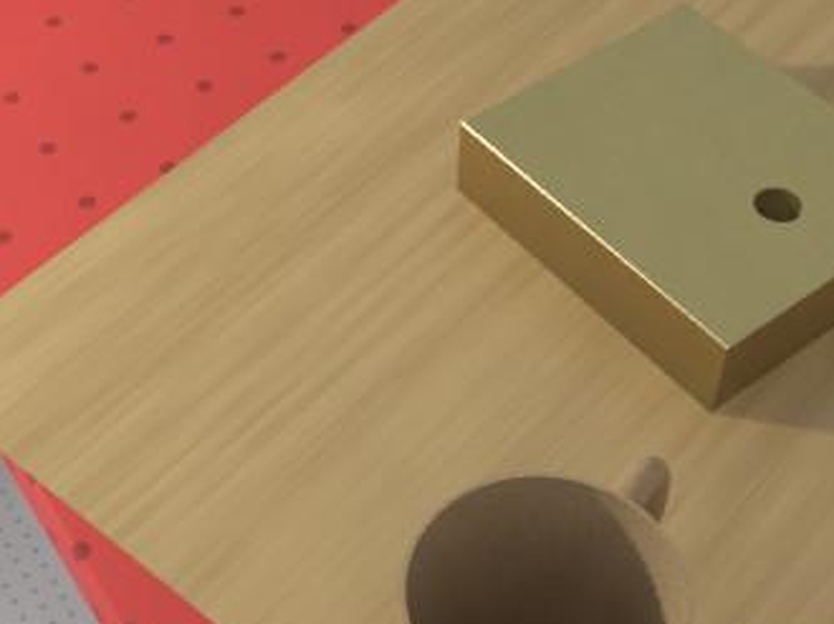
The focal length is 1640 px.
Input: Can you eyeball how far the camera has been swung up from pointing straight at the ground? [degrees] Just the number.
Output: 40
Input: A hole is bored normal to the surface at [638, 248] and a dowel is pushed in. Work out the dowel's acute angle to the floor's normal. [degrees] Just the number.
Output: 1
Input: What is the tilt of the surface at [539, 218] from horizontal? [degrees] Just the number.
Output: 90
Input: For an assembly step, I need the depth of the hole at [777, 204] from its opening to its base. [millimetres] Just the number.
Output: 11
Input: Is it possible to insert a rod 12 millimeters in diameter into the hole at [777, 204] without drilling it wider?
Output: yep
